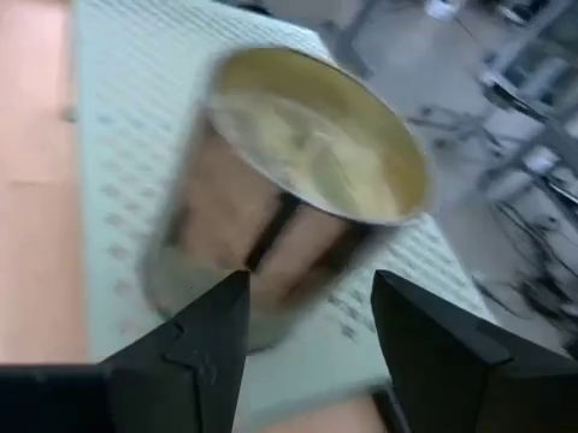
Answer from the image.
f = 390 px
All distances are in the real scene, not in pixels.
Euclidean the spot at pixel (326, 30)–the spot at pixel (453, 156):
1.4 metres
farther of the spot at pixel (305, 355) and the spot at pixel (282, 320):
the spot at pixel (305, 355)
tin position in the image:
(288, 194)
